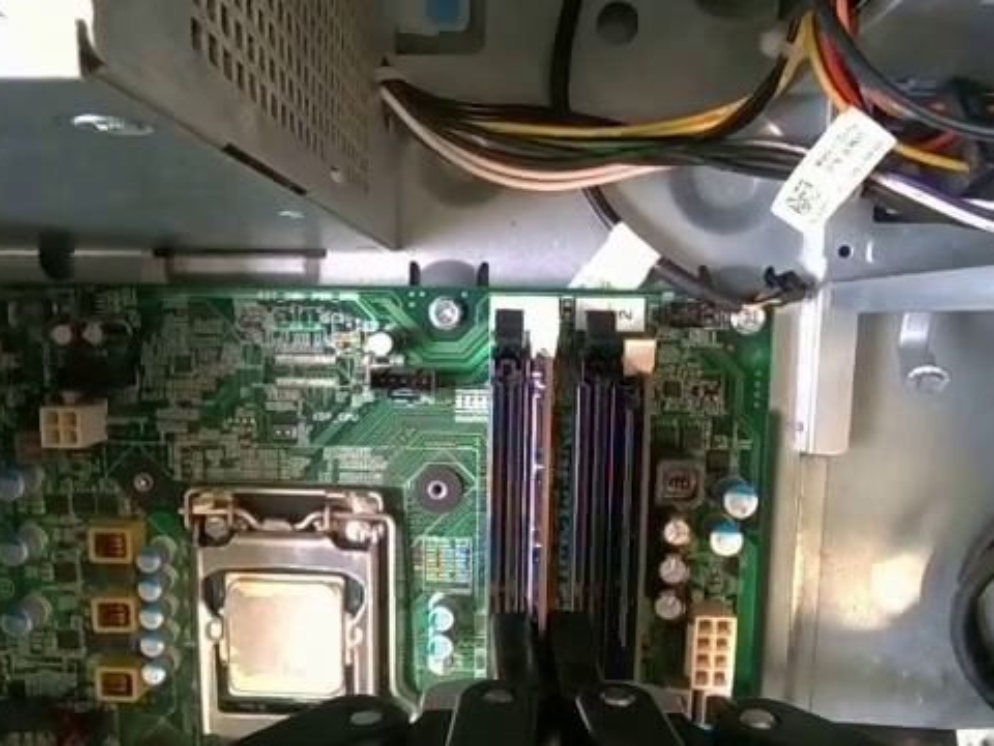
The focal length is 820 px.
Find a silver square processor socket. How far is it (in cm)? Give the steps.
Position in the image: (286, 620)
Endpoints: (284, 575), (284, 697)
Span in the image = 697 - 575 = 122 px
Real span ≈ 3.2 cm
Depth = focal length * real span / span in the image = 820 * 3.2 / 122 = 21.5 cm
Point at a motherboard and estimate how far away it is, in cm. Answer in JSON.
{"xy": [133, 523], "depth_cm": 20.6}
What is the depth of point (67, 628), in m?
0.213
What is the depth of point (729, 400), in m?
0.198
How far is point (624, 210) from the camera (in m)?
0.202
